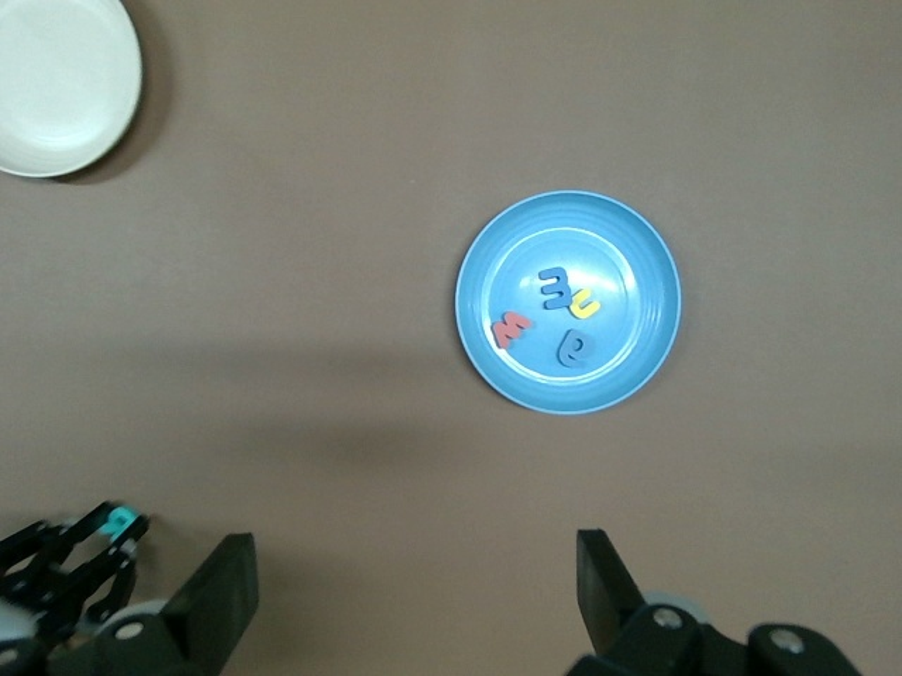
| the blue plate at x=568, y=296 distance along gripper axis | 34 cm |
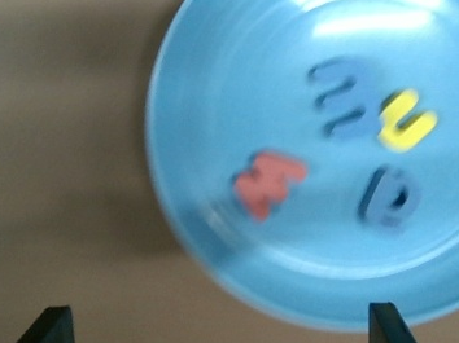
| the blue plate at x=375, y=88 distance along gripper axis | 8 cm |
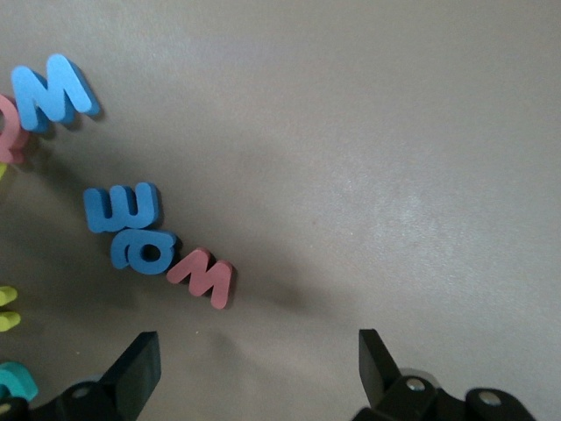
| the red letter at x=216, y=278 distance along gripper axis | 2 cm |
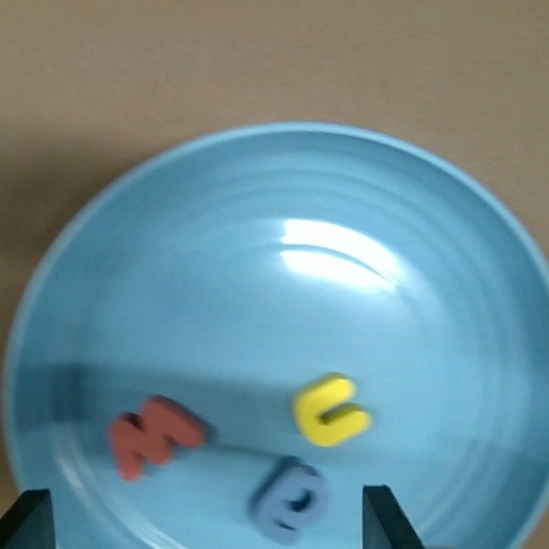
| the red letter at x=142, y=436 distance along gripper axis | 3 cm |
